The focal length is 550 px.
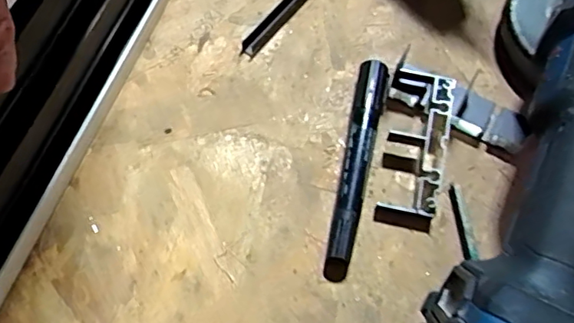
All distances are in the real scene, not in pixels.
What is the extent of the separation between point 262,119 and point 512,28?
192mm

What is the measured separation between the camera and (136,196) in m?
0.333

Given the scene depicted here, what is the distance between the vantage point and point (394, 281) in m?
0.316

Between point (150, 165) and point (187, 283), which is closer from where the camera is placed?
point (187, 283)

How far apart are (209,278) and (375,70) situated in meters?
0.174

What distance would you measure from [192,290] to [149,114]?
123 millimetres

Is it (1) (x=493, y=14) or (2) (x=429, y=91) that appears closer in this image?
(2) (x=429, y=91)

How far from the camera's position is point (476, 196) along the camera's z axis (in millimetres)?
349

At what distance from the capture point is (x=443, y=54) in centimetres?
40.3

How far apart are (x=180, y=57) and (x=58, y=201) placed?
0.423ft

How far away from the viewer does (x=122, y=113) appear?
1.193ft

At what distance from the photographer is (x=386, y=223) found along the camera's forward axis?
33.2cm

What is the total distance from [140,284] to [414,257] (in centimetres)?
15.8

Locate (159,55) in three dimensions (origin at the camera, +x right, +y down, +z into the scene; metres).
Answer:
(-0.090, -0.074, 0.389)

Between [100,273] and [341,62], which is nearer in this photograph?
[100,273]

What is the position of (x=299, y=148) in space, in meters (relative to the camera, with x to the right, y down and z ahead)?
(0.008, -0.009, 0.358)

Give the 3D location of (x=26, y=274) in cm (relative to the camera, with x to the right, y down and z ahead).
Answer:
(-14.6, 6.3, 30.9)

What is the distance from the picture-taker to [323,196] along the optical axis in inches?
13.42

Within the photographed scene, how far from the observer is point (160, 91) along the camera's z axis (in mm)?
373

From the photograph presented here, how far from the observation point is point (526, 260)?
23.2cm

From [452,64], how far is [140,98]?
22.1 centimetres

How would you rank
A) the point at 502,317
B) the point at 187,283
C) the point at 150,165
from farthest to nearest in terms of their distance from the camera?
the point at 150,165 → the point at 187,283 → the point at 502,317

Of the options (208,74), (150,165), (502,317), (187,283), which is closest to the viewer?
(502,317)
